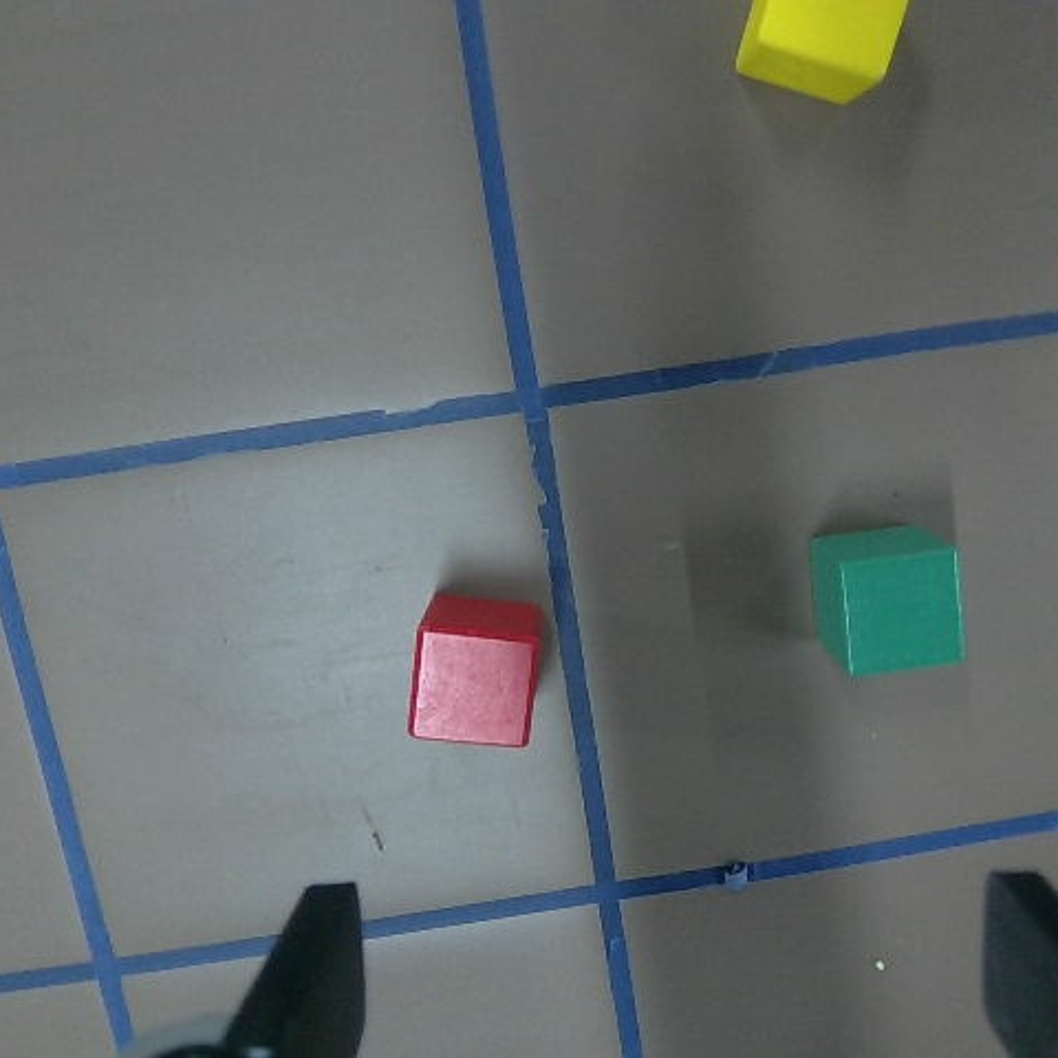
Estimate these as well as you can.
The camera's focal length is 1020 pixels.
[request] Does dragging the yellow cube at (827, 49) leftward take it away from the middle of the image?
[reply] No
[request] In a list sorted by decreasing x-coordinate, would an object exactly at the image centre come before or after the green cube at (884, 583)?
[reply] After
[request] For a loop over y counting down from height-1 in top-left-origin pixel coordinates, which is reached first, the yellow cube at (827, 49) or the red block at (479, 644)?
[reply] The red block
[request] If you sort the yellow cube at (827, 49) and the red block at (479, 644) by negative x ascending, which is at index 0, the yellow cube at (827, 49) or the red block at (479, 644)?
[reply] The yellow cube
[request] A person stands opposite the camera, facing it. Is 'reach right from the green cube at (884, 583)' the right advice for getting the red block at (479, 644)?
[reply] Yes
